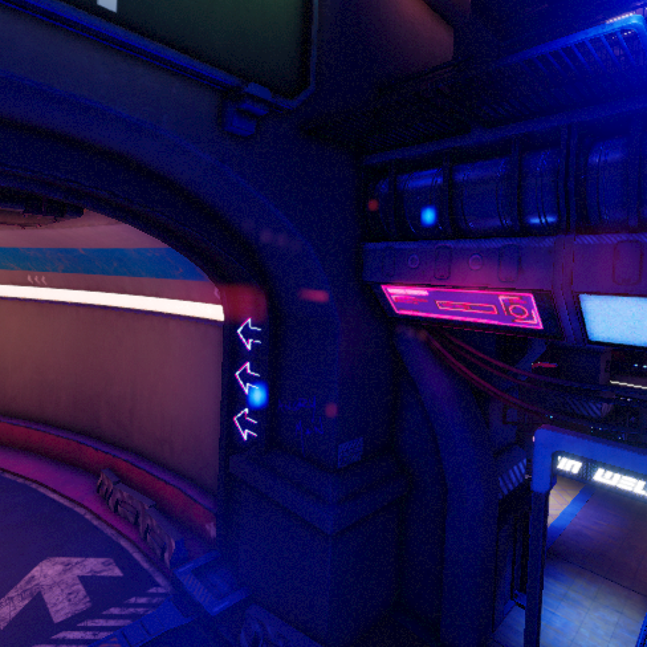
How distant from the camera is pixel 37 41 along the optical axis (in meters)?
5.98

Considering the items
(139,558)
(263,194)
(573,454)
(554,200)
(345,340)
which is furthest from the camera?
(139,558)

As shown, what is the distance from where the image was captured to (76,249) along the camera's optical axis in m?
18.9

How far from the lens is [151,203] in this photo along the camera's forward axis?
32.1 feet

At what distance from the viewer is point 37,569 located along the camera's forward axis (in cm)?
1479

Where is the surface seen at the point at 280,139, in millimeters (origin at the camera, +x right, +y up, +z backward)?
(-892, 3917, -8829)

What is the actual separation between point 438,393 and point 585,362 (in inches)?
596

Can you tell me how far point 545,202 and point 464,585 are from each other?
947 centimetres

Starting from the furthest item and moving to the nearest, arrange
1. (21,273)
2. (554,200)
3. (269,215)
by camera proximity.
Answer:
(21,273)
(269,215)
(554,200)

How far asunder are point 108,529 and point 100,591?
3391mm

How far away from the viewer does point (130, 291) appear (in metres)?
19.0

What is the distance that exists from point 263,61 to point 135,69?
2.19 m

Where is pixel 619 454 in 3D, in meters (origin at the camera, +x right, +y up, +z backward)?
(4.06, -1.77, -5.65)

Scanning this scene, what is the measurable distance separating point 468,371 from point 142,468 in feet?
48.4

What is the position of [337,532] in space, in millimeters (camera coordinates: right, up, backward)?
(373, -4834, -10307)

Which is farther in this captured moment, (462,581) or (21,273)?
(21,273)

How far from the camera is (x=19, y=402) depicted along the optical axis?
79.6 ft

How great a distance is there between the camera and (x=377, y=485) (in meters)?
11.5

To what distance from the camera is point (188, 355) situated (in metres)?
17.3

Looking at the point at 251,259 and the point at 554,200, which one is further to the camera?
the point at 251,259

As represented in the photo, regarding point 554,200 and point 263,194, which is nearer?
point 554,200

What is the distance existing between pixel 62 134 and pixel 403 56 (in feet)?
28.5

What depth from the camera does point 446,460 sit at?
1105cm
